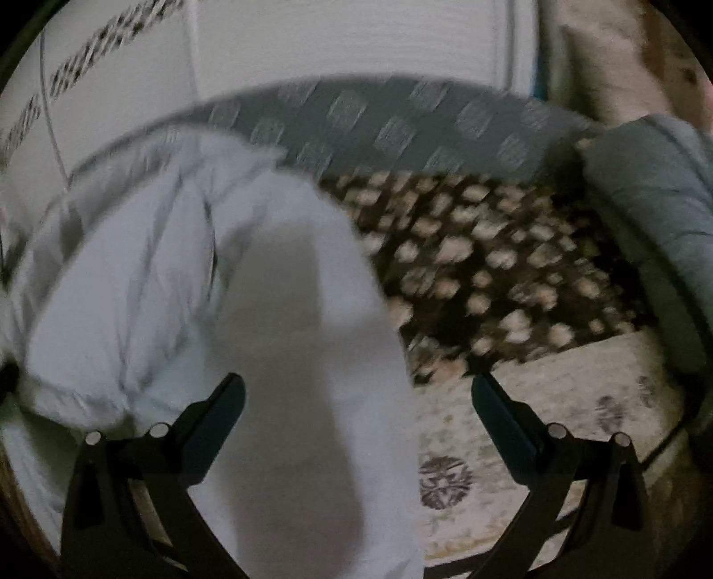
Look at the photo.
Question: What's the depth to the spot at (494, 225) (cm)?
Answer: 39.3

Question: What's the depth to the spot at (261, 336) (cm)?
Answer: 18.8

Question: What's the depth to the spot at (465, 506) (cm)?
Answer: 15.5

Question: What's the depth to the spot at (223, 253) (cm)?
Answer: 22.8

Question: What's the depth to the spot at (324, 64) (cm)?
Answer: 56.8

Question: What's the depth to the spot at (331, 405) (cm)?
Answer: 16.3

